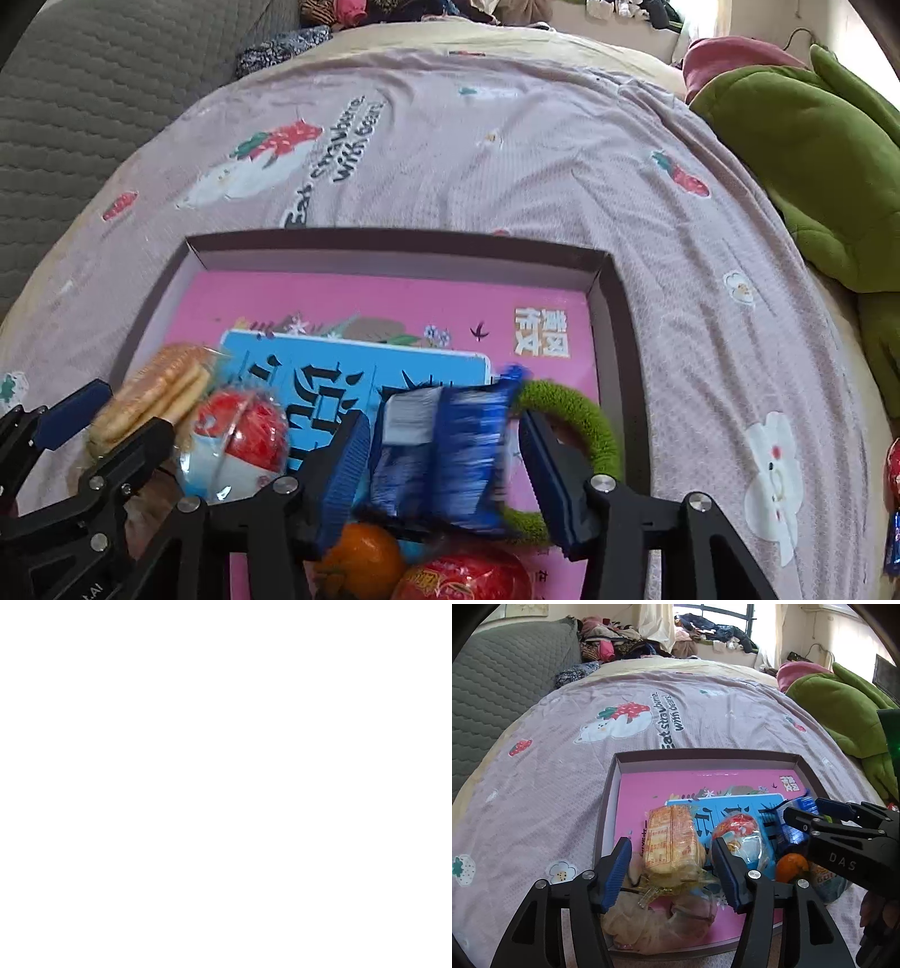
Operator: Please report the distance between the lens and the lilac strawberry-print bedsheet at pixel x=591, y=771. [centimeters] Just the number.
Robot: 22.6
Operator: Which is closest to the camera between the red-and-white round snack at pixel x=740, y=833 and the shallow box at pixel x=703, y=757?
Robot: red-and-white round snack
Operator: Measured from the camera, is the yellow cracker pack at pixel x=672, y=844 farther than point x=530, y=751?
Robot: no
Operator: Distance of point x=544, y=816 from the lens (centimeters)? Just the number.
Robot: 17.6
